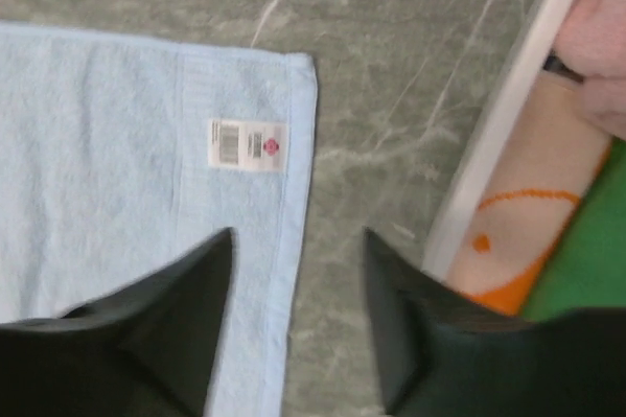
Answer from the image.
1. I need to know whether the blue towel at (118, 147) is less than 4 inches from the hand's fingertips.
nope
